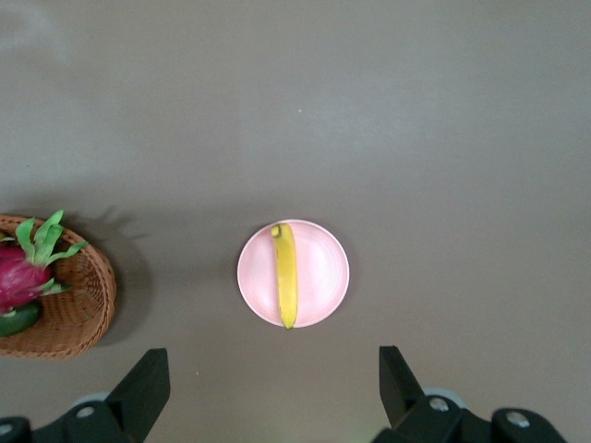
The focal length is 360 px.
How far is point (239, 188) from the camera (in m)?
0.63
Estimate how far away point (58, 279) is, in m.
0.64
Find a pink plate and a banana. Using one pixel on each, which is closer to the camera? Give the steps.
Pink plate: at (323, 267), depth ≈ 64.5 cm
Banana: at (282, 233), depth ≈ 57.0 cm
Compare the depths: 57.0 < 64.5
Answer: banana
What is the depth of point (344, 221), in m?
0.64
